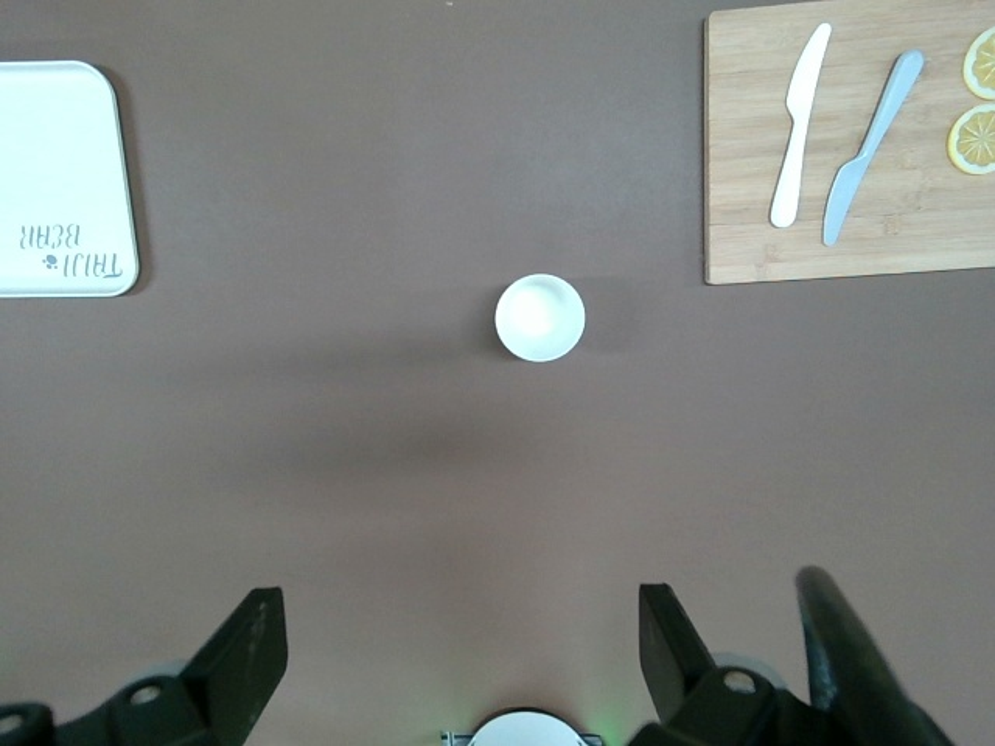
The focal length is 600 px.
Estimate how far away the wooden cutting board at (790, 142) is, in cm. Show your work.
Actual size ~ 21.6 cm
Edges: (705, 142), (946, 142)
Apparent size = 946 - 705 = 241 px
Distance from the camera = focal length * actual size / apparent size = 600 * 21.6 / 241 = 53.8 cm
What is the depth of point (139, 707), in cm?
10.0
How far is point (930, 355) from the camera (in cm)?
59.0
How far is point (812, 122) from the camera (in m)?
0.54
